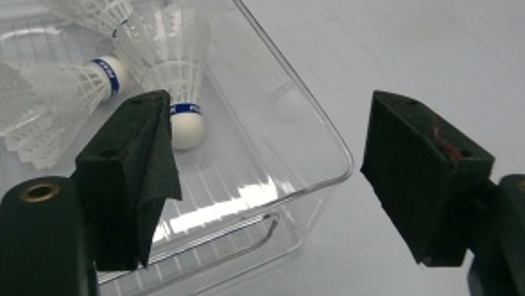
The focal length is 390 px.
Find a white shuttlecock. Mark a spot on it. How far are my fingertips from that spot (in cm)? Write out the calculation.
Where the fingertips would meet: pixel (268, 129), depth ≈ 10.8 cm
White shuttlecock: pixel (40, 95), depth ≈ 18.7 cm
Ahead = object depth - fingertip depth = 18.7 - 10.8 = 7.9 cm
Right of the fingertips ≈ -10.7 cm
Down from the fingertips ≈ -2.0 cm
Straight-line distance = sqrt(ahead^2 + right^2 + down^2) = sqrt(7.9^2 + (-10.7)^2 + (-2.0)^2) = 13.4 cm
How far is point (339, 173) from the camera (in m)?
0.165
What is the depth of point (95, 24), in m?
0.268
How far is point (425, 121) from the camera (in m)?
0.093
